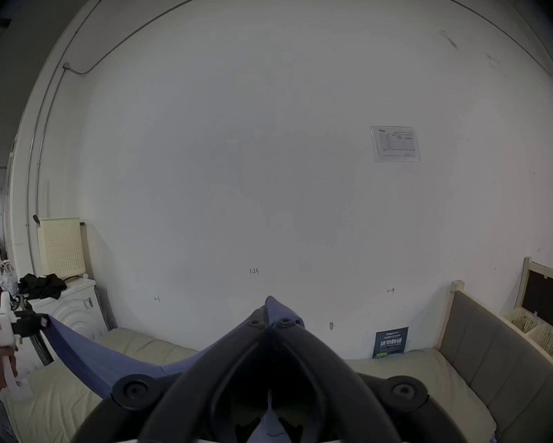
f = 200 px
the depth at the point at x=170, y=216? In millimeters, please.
About 929 millimeters
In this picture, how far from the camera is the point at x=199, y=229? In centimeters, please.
About 90.1 centimeters
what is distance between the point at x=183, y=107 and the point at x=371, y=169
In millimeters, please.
About 1022 millimeters
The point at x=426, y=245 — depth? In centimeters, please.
About 71.5 centimeters
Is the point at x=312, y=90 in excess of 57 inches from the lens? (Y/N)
N
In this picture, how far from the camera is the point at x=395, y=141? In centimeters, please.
About 72.6 centimeters
